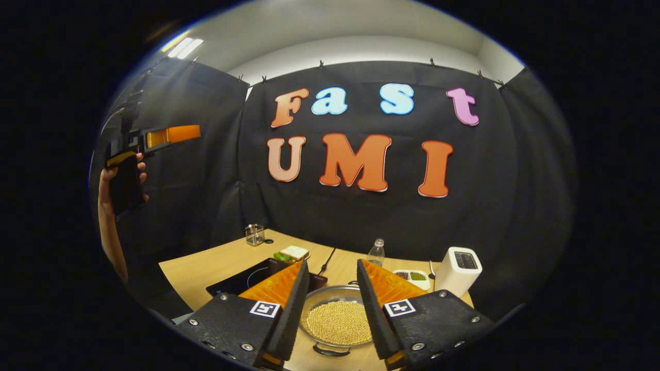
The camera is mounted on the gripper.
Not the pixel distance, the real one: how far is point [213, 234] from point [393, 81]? They're about 138.0 cm apart.
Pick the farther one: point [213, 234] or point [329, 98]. That would be point [213, 234].
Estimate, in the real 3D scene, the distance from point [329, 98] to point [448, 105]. Best guess: 50.5 cm.
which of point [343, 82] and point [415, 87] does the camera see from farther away It's point [343, 82].
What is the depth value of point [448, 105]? Depth: 44.3 cm.
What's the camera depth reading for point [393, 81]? I'd estimate 48.9 cm.
